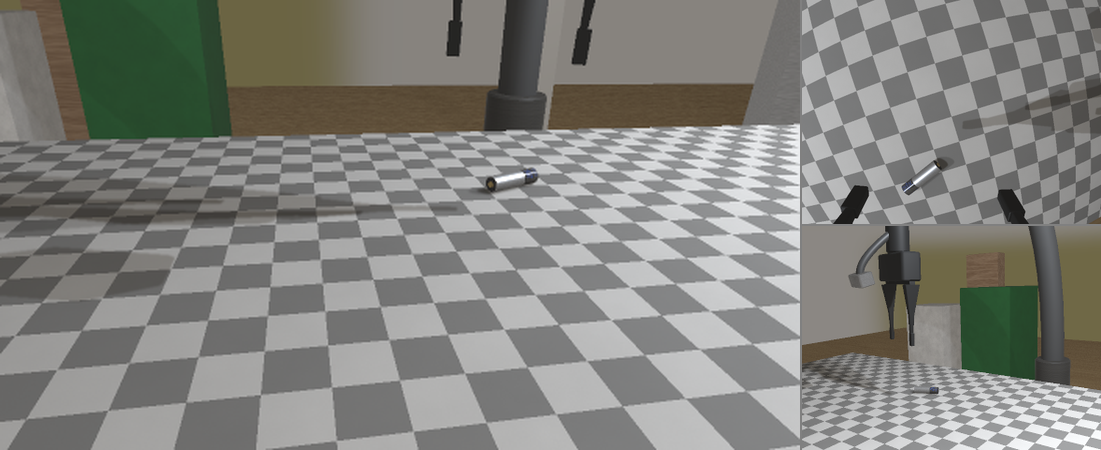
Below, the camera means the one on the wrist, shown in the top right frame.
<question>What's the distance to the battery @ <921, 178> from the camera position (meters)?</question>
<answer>The z-distance from the camera to the battery @ <921, 178> is 0.222 m.</answer>
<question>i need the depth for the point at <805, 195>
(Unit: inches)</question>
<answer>The camera sees the point at <805, 195> at a depth of 9.0 in.</answer>
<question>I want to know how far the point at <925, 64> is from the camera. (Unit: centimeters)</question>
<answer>From where the picture was taken, the point at <925, 64> is about 21.4 cm away.</answer>
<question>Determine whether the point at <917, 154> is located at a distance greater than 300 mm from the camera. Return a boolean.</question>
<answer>False</answer>
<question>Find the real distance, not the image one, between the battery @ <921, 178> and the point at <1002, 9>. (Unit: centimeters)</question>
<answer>The 3D distance between the battery @ <921, 178> and the point at <1002, 9> comes to 20.6 cm.</answer>
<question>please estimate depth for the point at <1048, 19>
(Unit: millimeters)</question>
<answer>Seen from the camera, the point at <1048, 19> lies at a depth of 217 mm.</answer>
